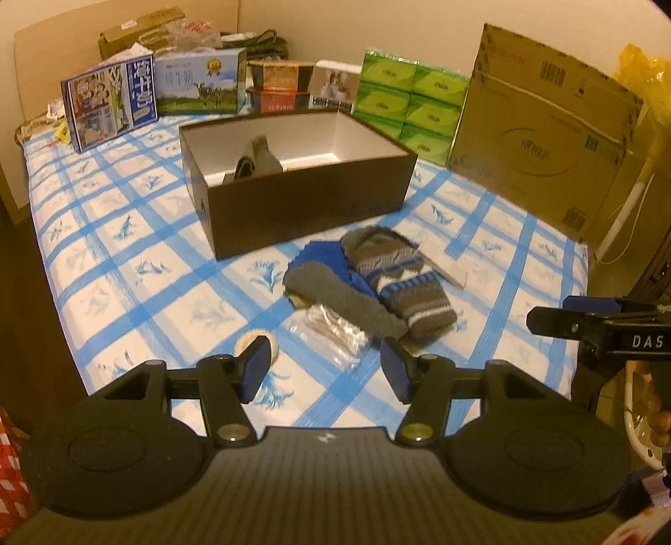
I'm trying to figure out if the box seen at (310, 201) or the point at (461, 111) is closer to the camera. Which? the box seen at (310, 201)
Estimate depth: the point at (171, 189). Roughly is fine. 527 millimetres
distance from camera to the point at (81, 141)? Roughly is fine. 607 millimetres
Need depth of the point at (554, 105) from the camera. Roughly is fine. 464 millimetres
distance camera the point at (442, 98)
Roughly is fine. 640 millimetres
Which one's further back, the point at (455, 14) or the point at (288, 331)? the point at (455, 14)
